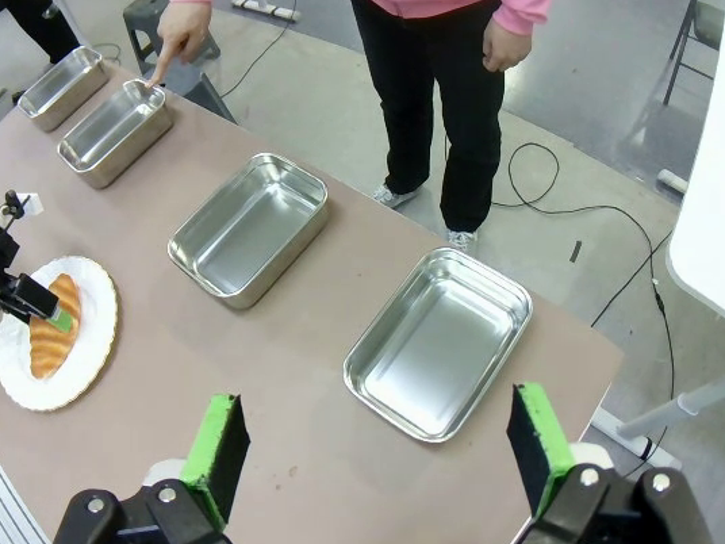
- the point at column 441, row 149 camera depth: 179 cm
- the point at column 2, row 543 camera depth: 56 cm
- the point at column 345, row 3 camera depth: 236 cm
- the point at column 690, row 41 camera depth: 201 cm
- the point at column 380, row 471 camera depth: 46 cm
